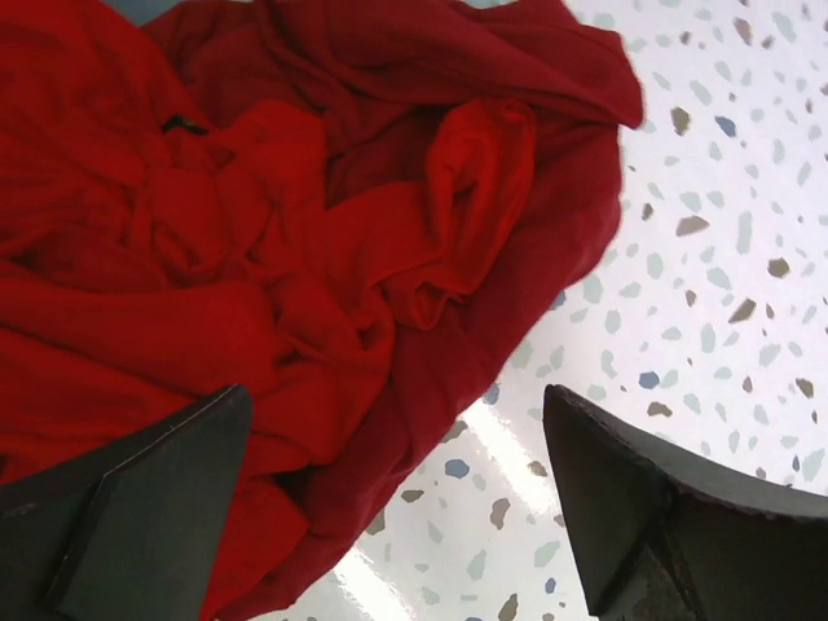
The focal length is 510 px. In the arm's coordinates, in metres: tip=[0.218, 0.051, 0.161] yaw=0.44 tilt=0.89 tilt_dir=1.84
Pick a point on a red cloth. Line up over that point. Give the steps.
Red cloth: at (291, 255)
Spot straight below the gripper: (364, 374)
Gap right in the image: about -0.033 m
Gap up in the image: about 0.056 m
Image right, in the arm's axes = (cos(yaw), sin(yaw)) = (cos(0.44), sin(0.44)) = (0.905, 0.426)
Image up, in the arm's axes = (-sin(yaw), cos(yaw)) = (-0.426, 0.905)
Move = gap right * image right + gap up * image up = -0.033 * (0.905, 0.426) + 0.056 * (-0.426, 0.905) = (-0.054, 0.037) m
Target = tip + move = (0.218, 0.051) + (-0.054, 0.037) = (0.164, 0.088) m
Length of the move = sqrt((-0.054)^2 + 0.037^2) = 0.065 m
Lined up to begin with (within 0.02 m)? 0.065 >= 0.02, so no
